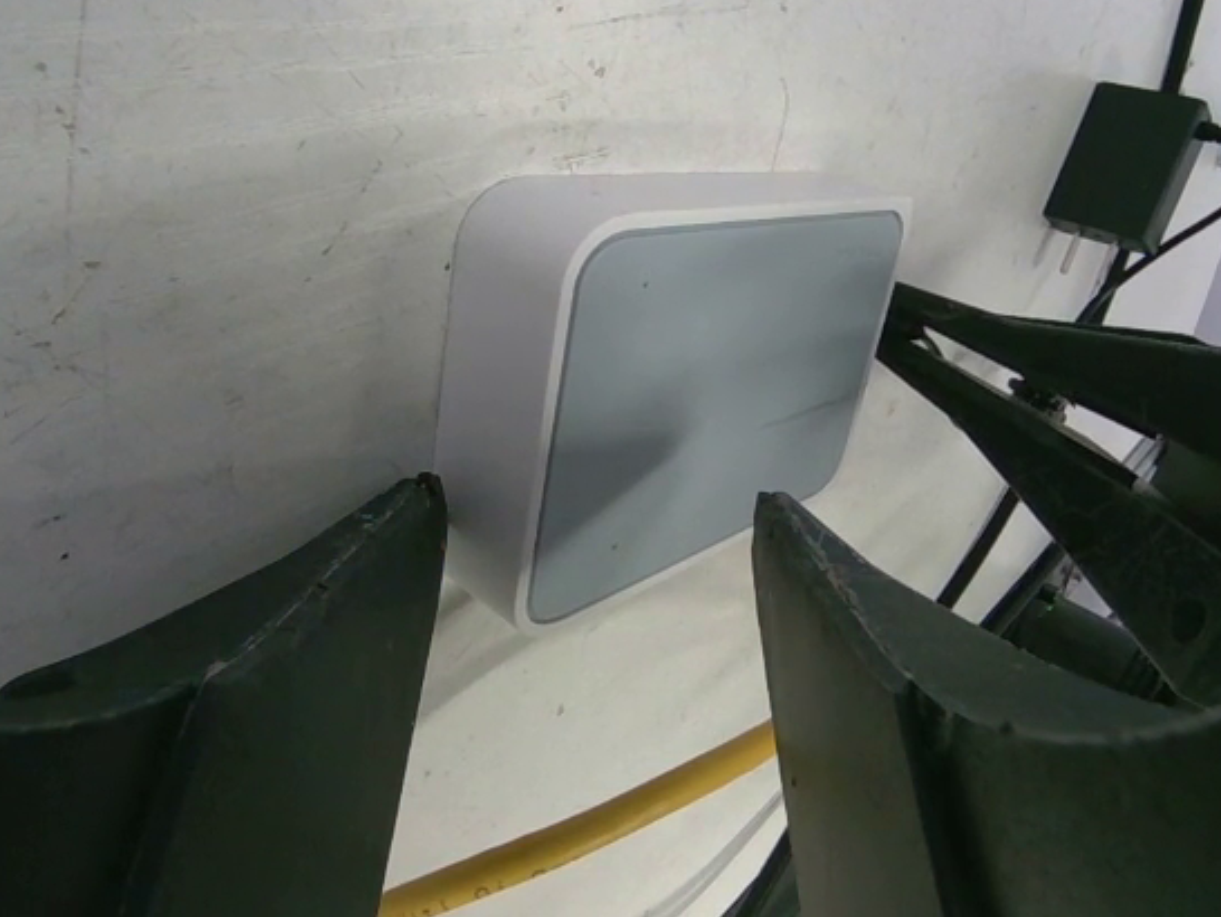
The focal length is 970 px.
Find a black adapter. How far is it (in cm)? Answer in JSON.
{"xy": [1143, 126], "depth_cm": 31.5}
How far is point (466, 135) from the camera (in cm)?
13.4
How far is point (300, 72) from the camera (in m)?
0.113
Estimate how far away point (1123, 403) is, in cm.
18.4
